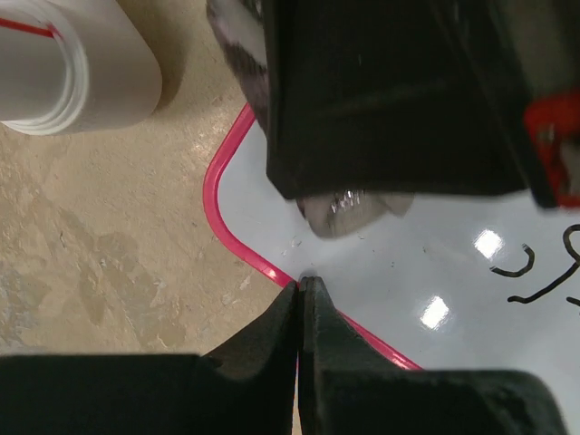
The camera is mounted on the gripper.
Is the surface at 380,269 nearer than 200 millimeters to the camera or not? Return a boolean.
True
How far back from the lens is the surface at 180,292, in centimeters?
Somewhere near 17.1 centimeters.
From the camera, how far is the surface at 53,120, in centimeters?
10.3 centimeters or so.
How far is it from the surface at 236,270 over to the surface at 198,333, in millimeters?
Best guess: 37 millimeters.
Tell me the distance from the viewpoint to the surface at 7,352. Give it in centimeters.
Estimated at 20.3 centimeters.
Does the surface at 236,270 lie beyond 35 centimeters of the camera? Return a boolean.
False
